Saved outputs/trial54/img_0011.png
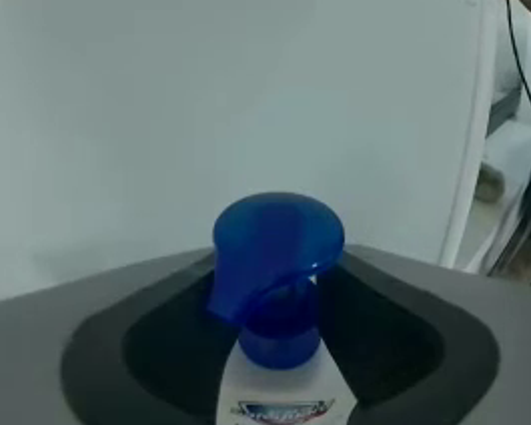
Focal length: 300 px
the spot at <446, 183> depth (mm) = 386
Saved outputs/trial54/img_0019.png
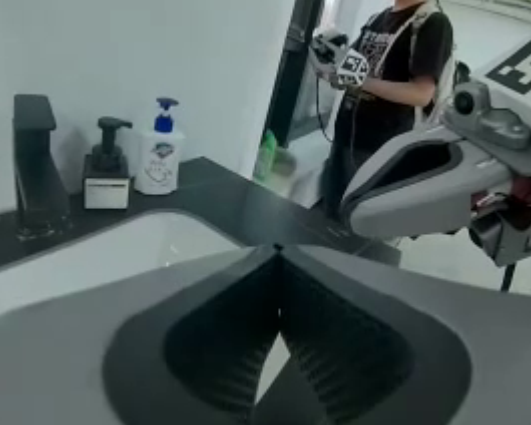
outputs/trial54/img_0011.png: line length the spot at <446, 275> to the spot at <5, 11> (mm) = 170
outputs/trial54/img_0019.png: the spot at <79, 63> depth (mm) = 352
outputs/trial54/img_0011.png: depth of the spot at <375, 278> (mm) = 85
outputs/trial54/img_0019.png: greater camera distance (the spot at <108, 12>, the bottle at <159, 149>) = bottle at <159, 149>
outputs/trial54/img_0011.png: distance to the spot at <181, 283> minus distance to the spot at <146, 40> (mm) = -26
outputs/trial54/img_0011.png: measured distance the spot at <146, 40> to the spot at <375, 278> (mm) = 125
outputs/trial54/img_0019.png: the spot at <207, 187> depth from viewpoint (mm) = 591
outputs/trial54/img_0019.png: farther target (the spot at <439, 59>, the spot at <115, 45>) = spot at <439, 59>
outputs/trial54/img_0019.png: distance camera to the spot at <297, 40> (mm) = 1354
